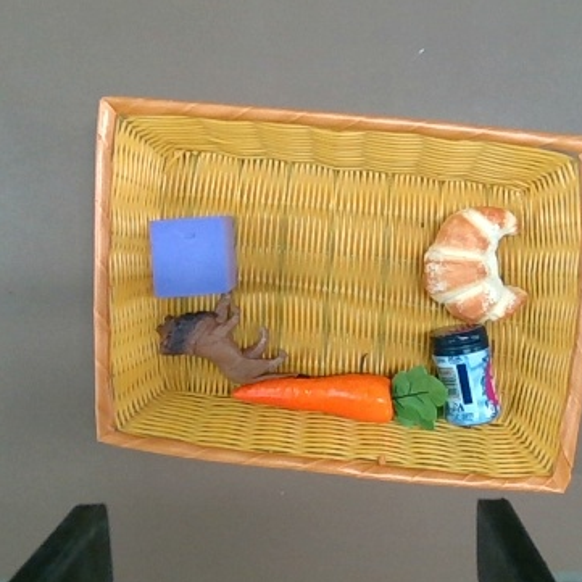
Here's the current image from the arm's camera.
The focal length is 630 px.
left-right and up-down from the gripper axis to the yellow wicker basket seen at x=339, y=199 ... right: 1.6 cm and up: 8.8 cm
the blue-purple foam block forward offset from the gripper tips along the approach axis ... 34.2 cm
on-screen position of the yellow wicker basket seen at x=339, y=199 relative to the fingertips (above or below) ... above
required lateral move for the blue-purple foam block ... left
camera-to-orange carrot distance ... 53.7 cm
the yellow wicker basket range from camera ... 54.7 cm
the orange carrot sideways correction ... right: 3.1 cm
